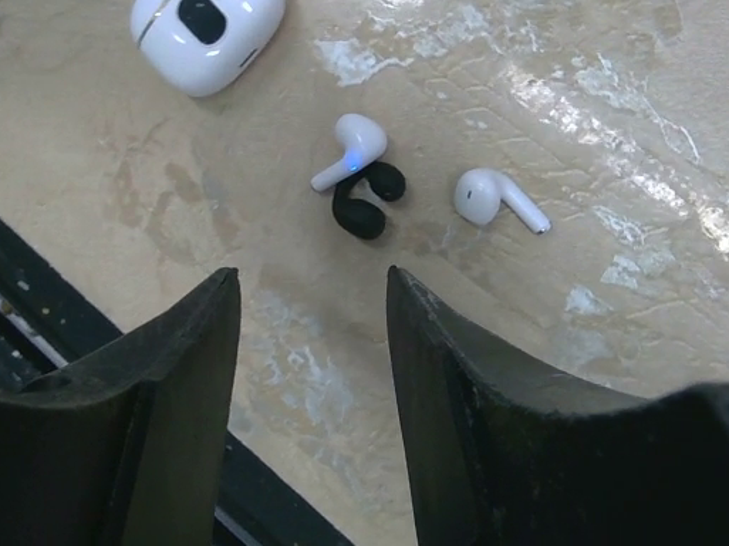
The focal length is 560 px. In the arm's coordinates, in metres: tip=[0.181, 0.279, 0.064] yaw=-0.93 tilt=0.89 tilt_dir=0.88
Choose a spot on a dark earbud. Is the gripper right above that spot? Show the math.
Dark earbud: at (357, 218)
Spot straight below the gripper: (354, 261)
Error right in the picture ≈ 0.003 m
Error up in the picture ≈ 0.015 m
Picture right, in the arm's axes = (cos(yaw), sin(yaw)) = (cos(-0.93), sin(-0.93)) = (0.598, -0.802)
Picture up, in the arm's axes = (-sin(yaw), cos(yaw)) = (0.802, 0.598)
Move = error right × picture right + error up × picture up = 0.003 × (0.598, -0.802) + 0.015 × (0.802, 0.598) = (0.014, 0.007) m
New position = tip + move = (0.181, 0.279) + (0.014, 0.007) = (0.195, 0.286) m
Length of the move = √(0.014² + 0.007²) = 0.016 m
Lined up (within 0.02 m)? 0.016 < 0.02, so yes
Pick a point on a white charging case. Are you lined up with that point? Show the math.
White charging case: at (209, 9)
Spot straight below the gripper: (354, 261)
Error right in the picture ≈ -0.042 m
Error up in the picture ≈ 0.084 m
Picture right, in the arm's axes = (cos(yaw), sin(yaw)) = (cos(-0.93), sin(-0.93)) = (0.598, -0.802)
Picture up, in the arm's axes = (-sin(yaw), cos(yaw)) = (0.802, 0.598)
Move = error right × picture right + error up × picture up = -0.042 × (0.598, -0.802) + 0.084 × (0.802, 0.598) = (0.042, 0.084) m
New position = tip + move = (0.181, 0.279) + (0.042, 0.084) = (0.223, 0.363) m
Length of the move = √(0.042² + 0.084²) = 0.094 m
Lined up (within 0.02 m)? 0.094 ≥ 0.02, so no
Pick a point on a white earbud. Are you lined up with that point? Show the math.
White earbud: at (481, 191)
Spot straight below the gripper: (354, 261)
Error right in the picture ≈ 0.044 m
Error up in the picture ≈ 0.025 m
Picture right, in the arm's axes = (cos(yaw), sin(yaw)) = (cos(-0.93), sin(-0.93)) = (0.598, -0.802)
Picture up, in the arm's axes = (-sin(yaw), cos(yaw)) = (0.802, 0.598)
Move = error right × picture right + error up × picture up = 0.044 × (0.598, -0.802) + 0.025 × (0.802, 0.598) = (0.046, -0.020) m
New position = tip + move = (0.181, 0.279) + (0.046, -0.020) = (0.227, 0.259) m
Length of the move = √(0.046² + (-0.020)²) = 0.050 m
Lined up (within 0.02 m)? 0.050 ≥ 0.02, so no
